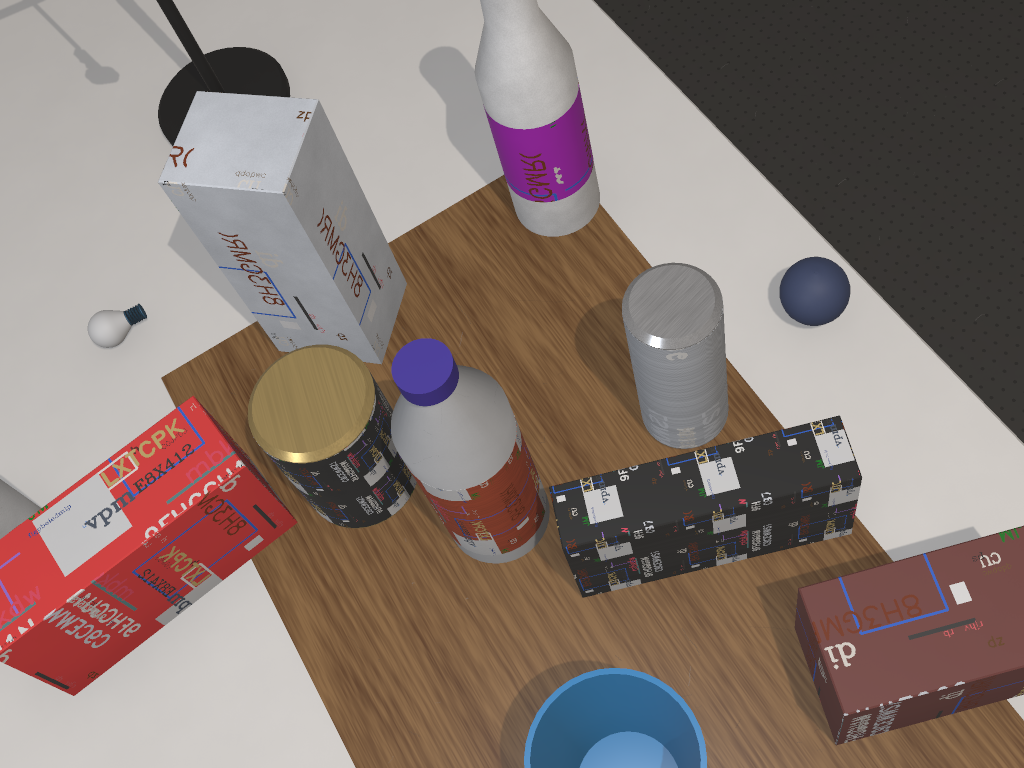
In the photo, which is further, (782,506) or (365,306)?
(365,306)

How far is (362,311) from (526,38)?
0.649 feet

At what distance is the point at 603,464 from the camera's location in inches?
29.32

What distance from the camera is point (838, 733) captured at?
0.621 metres

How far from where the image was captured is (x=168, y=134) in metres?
0.920

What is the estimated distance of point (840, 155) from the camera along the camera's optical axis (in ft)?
5.237

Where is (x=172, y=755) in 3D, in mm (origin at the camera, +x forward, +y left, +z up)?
(710, 199, -218)

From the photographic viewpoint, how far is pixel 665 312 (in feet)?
2.072

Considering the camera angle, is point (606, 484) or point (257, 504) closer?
point (606, 484)

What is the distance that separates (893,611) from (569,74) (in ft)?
1.153

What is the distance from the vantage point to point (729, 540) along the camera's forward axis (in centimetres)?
66.9

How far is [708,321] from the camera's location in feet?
2.051

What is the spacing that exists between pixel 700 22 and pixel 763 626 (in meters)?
1.256

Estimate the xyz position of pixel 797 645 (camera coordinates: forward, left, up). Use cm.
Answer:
(67.4, -15.9, -14.6)

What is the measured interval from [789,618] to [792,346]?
6.90 inches

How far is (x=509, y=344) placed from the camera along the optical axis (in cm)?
79.6

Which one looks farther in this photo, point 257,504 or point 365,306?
point 365,306
